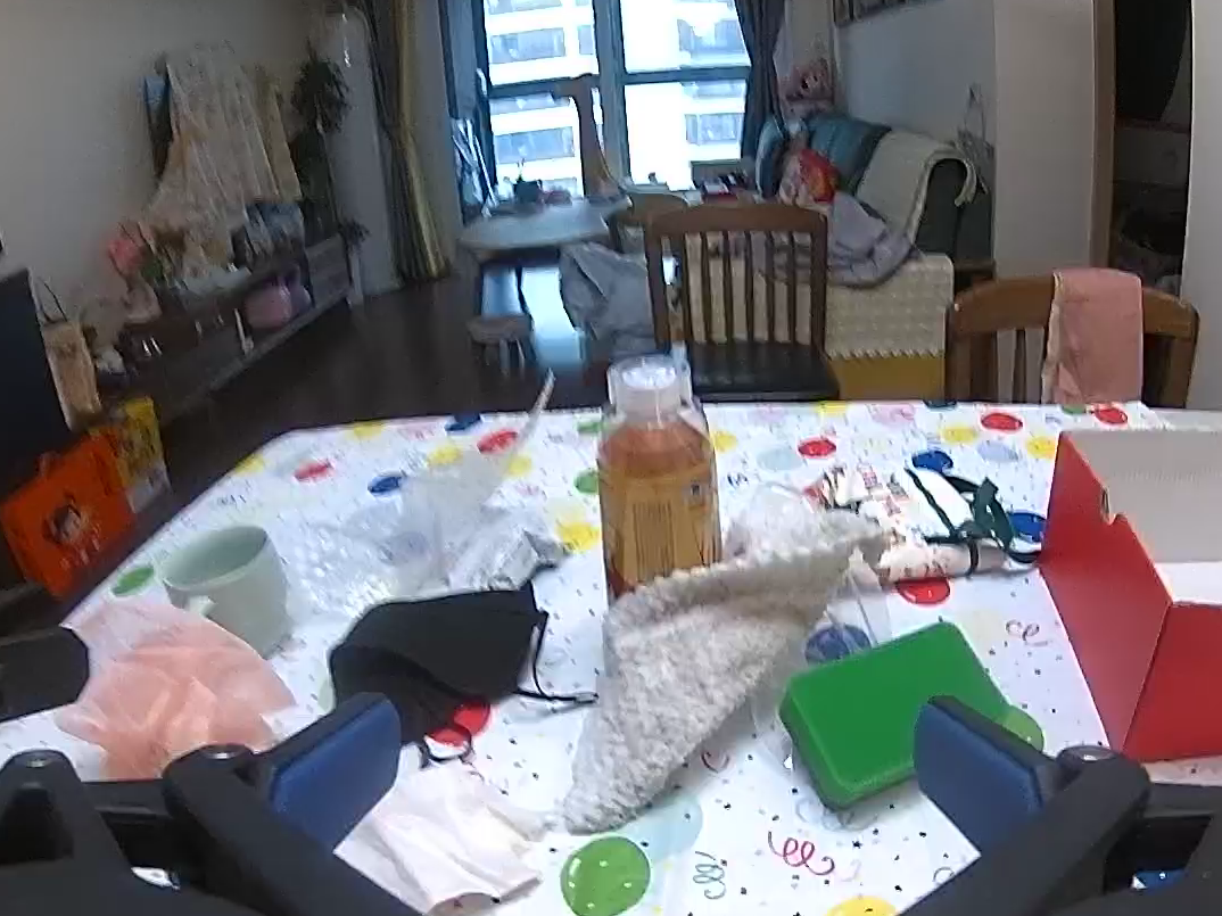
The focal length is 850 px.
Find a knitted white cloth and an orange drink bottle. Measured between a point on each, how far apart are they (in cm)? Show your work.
Knitted white cloth: at (692, 665), depth: about 42.6 cm
Orange drink bottle: at (660, 480), depth: about 43.0 cm
Difference in the image plane: about 9.5 cm
Depth difference = 43.0 - 42.6 = 0.4 cm
Straight-line distance = sqrt(difference in the image plane^2 + depth difference^2) = sqrt(9.5^2 + 0.4^2) = 9.5 cm
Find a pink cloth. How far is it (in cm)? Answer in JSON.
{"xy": [171, 686], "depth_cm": 38.0}
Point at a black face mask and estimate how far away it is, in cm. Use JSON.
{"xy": [442, 645], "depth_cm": 50.0}
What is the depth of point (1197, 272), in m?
1.104
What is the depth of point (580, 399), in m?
2.971
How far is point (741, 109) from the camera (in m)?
4.580
